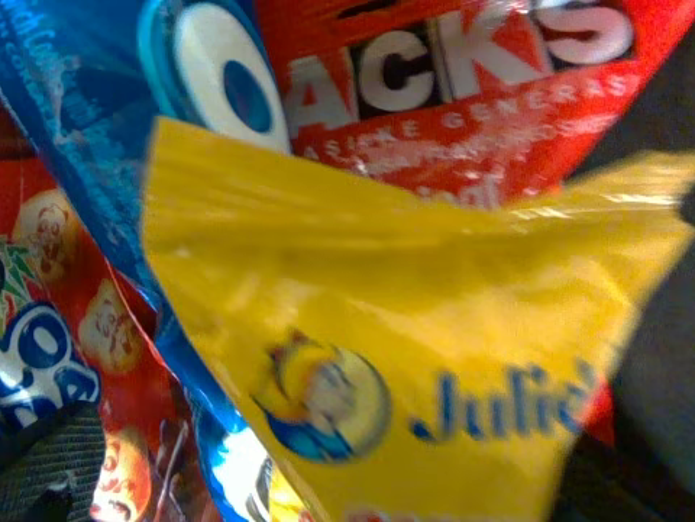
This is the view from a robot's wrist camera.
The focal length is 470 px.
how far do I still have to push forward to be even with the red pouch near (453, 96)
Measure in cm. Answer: Looking down the gripper's axis, the fingertips are behind the red pouch near (453, 96) by 2.5 centimeters.
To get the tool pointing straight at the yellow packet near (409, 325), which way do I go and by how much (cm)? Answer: The sideways and vertical offset from the gripper's axis to the yellow packet near (409, 325) is 1.2 centimeters to the right and 4.5 centimeters up.
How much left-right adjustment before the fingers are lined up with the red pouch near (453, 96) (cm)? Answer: I need to move sideways to line up with the red pouch near (453, 96), and the move is 3.0 centimeters to the right.
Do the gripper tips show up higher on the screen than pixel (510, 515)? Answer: Yes.
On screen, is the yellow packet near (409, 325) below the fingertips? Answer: No.
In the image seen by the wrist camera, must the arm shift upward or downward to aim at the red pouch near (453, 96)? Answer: In the wrist camera frame, the gripper points at the red pouch near (453, 96) by going up.
